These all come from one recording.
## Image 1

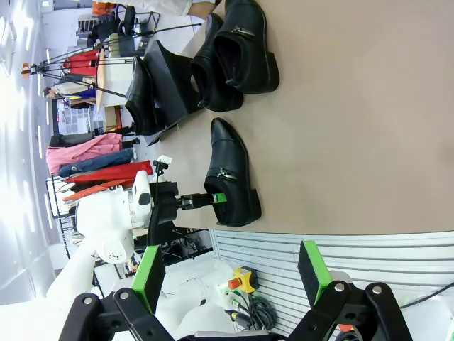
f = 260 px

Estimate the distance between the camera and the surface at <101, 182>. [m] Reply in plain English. The depth of the surface at <101, 182> is 1.91 m.
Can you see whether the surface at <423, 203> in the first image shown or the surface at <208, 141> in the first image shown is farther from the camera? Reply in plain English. Comparing the surface at <208, 141> in the first image shown and the surface at <423, 203> in the first image shown, the more distant object is the surface at <208, 141> in the first image shown.
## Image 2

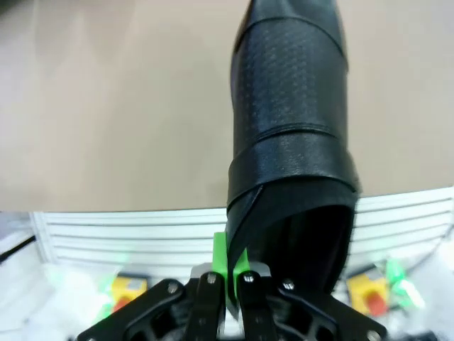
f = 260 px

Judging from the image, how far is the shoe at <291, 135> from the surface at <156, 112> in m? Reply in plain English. The vector from the shoe at <291, 135> to the surface at <156, 112> has a length of 0.22 m.
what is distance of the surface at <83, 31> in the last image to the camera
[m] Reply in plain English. The depth of the surface at <83, 31> in the last image is 0.27 m.
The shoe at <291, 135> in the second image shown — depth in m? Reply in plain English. The distance between the lens and the shoe at <291, 135> in the second image shown is 0.11 m.
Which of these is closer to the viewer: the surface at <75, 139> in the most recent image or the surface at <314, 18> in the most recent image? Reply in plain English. Of the surface at <75, 139> in the most recent image and the surface at <314, 18> in the most recent image, the shallower in depth is the surface at <314, 18> in the most recent image.
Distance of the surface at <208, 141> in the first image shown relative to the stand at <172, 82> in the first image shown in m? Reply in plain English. A straight line from the stand at <172, 82> in the first image shown to the surface at <208, 141> in the first image shown would be 0.20 m long.
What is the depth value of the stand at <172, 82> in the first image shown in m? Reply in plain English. The distance between the lens and the stand at <172, 82> in the first image shown is 0.69 m.
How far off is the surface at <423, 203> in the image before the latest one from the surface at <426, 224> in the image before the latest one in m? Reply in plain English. The distance of the surface at <426, 224> in the image before the latest one from the surface at <423, 203> in the image before the latest one is about 0.03 m.
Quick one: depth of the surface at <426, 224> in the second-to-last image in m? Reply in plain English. The range from the camera to the surface at <426, 224> in the second-to-last image is 0.28 m.
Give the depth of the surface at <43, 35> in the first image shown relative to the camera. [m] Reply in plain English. Measured from the camera, the surface at <43, 35> in the first image shown is 4.12 m away.
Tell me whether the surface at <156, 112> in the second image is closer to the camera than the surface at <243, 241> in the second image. no
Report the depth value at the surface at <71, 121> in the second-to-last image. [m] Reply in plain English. The range from the camera to the surface at <71, 121> in the second-to-last image is 5.02 m.
